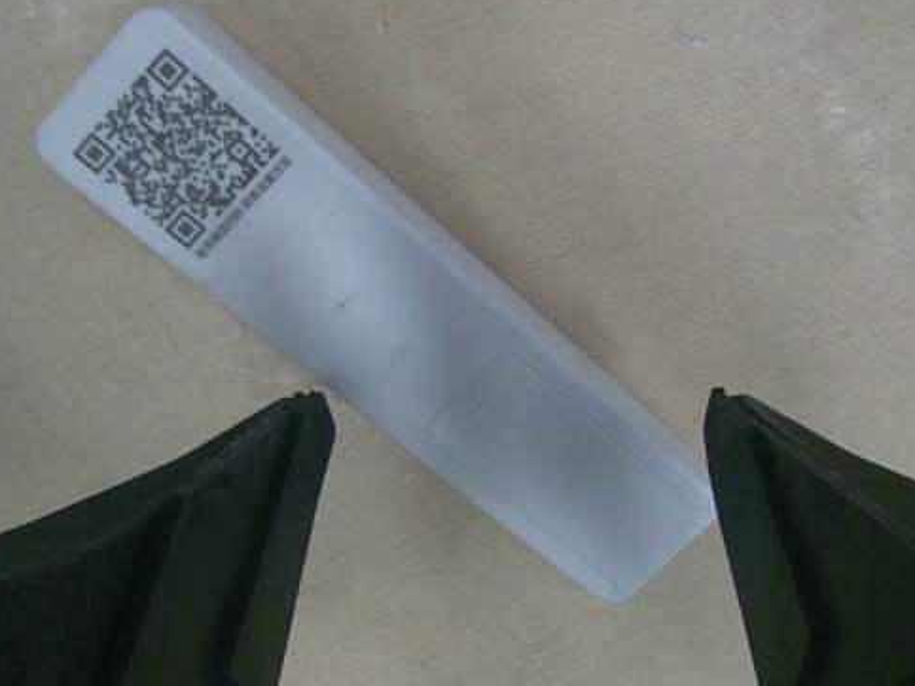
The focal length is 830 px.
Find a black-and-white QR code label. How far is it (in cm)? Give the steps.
Position in the image: (173, 146)
Endpoints: (118, 100), (245, 211)
Size in pixels = sqrt((245 - 118)^2 + (211 - 100)^2) = 169 px
Physical size: about 2.8 cm
Depth = focal length * physical size / size in pixels = 830 * 2.8 / 169 = 13.8 cm
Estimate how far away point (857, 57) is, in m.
0.17
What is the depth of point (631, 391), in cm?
18.7
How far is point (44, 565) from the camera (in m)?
0.06
